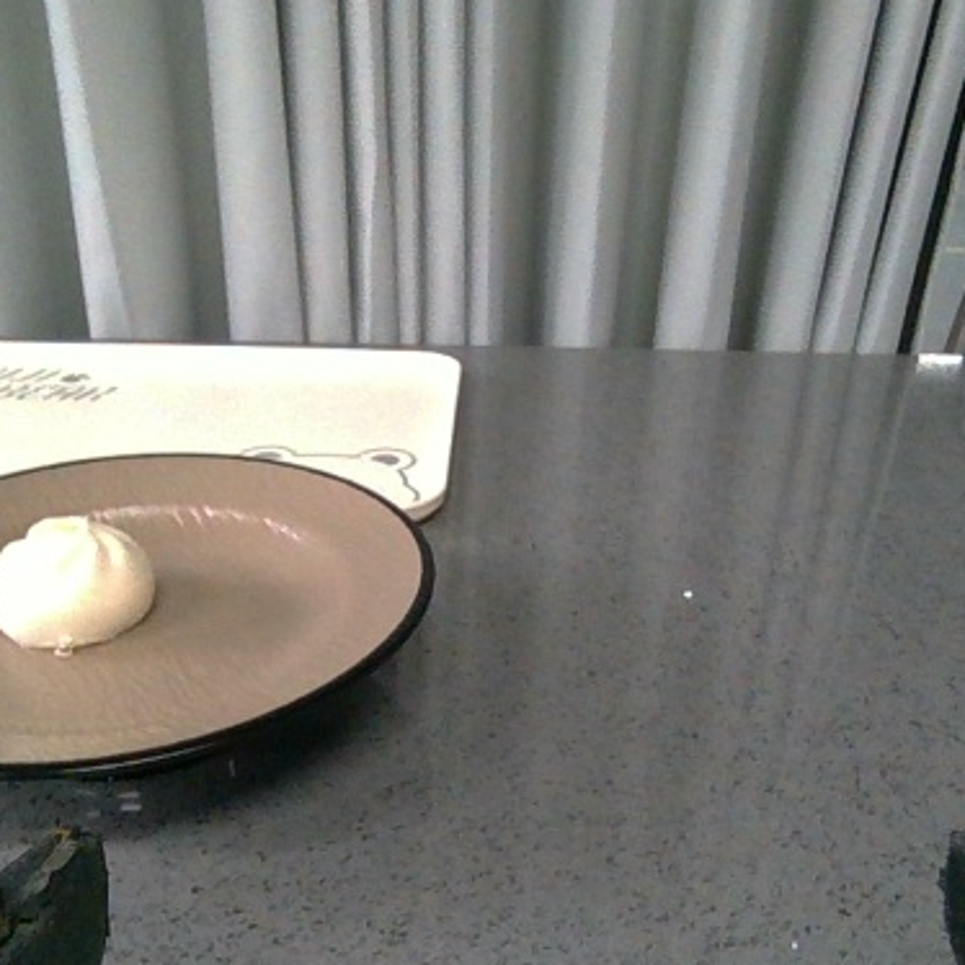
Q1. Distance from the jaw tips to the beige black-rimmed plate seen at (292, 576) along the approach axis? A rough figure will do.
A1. About 11 in along the axis.

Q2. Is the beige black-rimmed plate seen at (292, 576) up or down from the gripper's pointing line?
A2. It's down in the gripper's frame.

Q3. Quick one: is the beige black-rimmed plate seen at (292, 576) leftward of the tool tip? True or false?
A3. true

